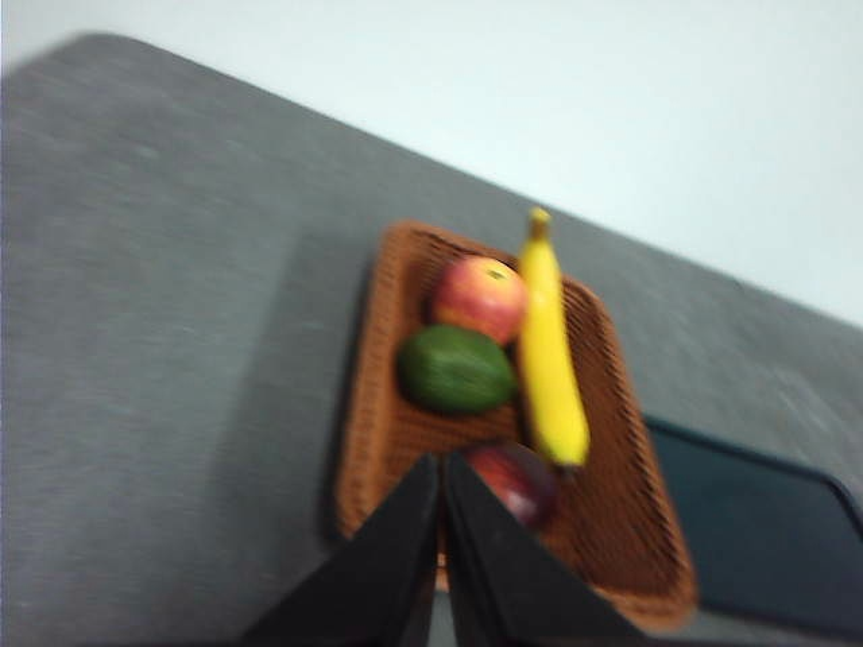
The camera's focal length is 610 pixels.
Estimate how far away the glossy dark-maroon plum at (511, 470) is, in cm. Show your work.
Physical size ≈ 4.6 cm
Endpoints: (490, 445), (548, 513)
Size in pixels = √((548 - 490)² + (513 - 445)²) = 89 px
Depth = focal length × physical size / size in pixels = 610 × 4.6 / 89 = 31.5 cm
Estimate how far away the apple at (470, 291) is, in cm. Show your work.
Physical size ≈ 6.3 cm
Endpoints: (440, 281), (523, 311)
Size in pixels = √((523 - 440)² + (311 - 281)²) = 88 px
Depth = focal length × physical size / size in pixels = 610 × 6.3 / 88 = 43.7 cm
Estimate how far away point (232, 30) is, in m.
0.648
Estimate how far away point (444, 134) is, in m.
0.728
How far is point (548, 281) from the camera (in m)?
0.454
